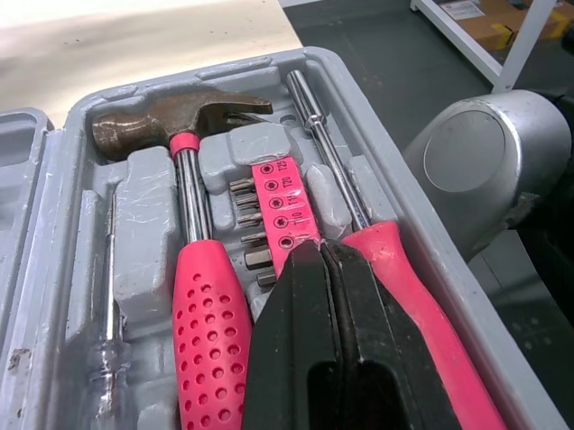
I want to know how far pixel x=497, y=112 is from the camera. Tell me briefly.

I'd say 0.213 metres.

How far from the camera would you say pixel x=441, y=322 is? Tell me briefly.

That's 0.086 metres.

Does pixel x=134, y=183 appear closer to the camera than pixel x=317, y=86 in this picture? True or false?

True.

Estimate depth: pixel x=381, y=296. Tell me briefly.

That's 0.070 metres.

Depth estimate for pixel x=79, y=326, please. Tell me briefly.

It's about 0.097 metres away.

